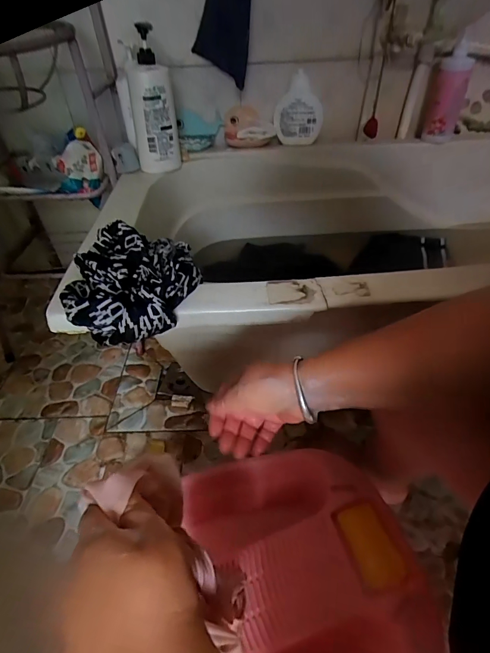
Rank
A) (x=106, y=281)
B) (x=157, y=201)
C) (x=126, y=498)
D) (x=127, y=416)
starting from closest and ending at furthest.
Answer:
(x=126, y=498)
(x=106, y=281)
(x=127, y=416)
(x=157, y=201)

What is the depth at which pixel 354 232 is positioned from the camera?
1.11 metres

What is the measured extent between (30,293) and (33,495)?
758 millimetres

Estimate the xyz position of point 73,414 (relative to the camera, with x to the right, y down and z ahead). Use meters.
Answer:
(-0.406, 0.209, 0.887)

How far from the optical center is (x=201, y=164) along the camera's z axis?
986 mm

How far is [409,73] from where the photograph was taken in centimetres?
92.2

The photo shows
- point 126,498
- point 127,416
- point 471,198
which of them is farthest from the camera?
point 471,198

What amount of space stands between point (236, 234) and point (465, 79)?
667mm

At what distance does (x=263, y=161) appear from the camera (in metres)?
1.01

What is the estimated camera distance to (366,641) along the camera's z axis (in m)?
0.47

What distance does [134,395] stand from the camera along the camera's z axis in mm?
932

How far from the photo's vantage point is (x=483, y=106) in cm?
99.3

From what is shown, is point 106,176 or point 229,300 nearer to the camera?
point 229,300

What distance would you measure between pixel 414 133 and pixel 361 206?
0.737 feet

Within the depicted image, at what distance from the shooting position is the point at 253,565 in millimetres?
577

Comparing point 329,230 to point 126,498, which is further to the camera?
point 329,230

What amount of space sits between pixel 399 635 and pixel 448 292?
1.471 feet

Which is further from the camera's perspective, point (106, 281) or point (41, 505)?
point (41, 505)

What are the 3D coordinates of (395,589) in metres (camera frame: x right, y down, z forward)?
(0.201, 0.351, 0.500)

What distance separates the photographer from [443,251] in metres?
0.96

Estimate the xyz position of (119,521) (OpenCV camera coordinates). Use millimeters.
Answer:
(-81, 126, 241)

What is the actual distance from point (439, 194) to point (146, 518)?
1.18 m

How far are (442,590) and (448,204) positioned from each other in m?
0.98
